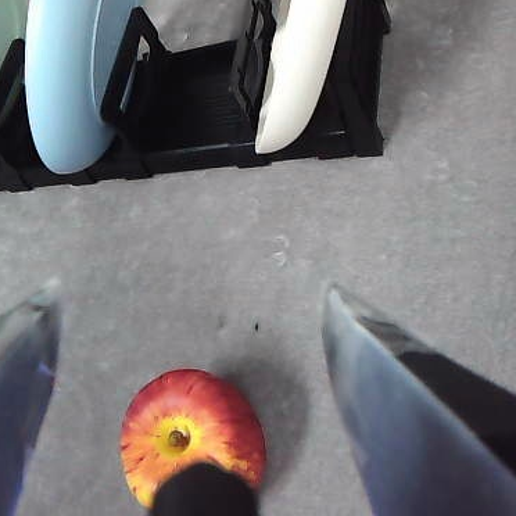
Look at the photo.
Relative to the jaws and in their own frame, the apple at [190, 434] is 1 mm to the left, 150 mm down and 122 mm forward.
